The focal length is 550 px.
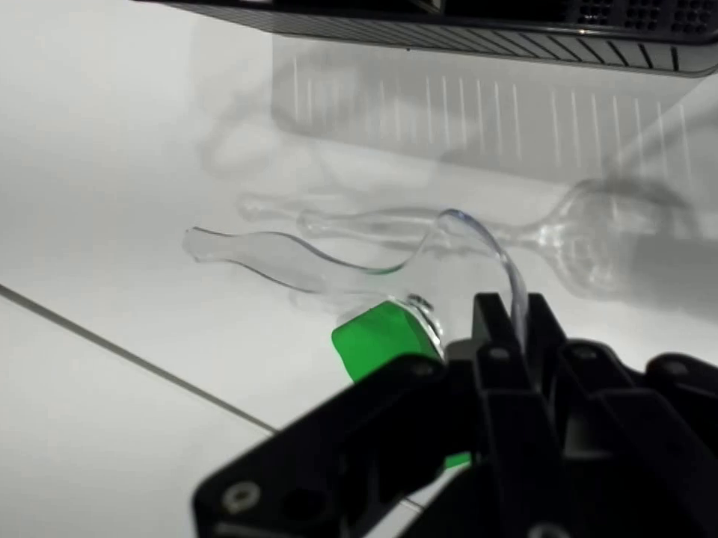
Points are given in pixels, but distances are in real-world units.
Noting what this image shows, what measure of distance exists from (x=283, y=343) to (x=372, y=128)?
0.518 ft

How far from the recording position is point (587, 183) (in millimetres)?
268

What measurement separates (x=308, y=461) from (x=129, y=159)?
389 mm

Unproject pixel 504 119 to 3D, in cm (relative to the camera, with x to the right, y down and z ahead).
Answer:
(7.7, -7.9, 28.4)

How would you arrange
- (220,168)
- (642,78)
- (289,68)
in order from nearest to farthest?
(642,78) → (289,68) → (220,168)

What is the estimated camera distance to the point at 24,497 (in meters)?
0.58

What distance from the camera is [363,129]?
32.6cm

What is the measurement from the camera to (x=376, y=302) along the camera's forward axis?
0.34 metres

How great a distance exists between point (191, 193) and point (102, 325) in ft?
0.50

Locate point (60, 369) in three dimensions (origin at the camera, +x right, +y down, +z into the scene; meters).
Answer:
(-0.262, 0.089, 0.512)

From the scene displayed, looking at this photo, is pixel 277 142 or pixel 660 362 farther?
pixel 277 142

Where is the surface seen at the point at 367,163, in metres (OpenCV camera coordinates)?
(0.006, -0.063, 0.328)

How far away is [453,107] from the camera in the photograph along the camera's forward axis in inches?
11.68

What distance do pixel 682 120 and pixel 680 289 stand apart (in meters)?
0.08

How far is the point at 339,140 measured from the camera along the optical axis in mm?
336

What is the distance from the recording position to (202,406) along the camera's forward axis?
432 mm

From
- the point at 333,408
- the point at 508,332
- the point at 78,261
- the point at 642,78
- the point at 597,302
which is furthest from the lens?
the point at 78,261

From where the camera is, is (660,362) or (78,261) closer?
(660,362)

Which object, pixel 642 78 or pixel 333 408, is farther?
pixel 642 78

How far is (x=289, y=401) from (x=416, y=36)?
0.834 feet

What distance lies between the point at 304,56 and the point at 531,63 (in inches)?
5.48

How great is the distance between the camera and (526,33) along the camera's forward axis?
18.6 cm

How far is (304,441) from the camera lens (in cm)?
9.8
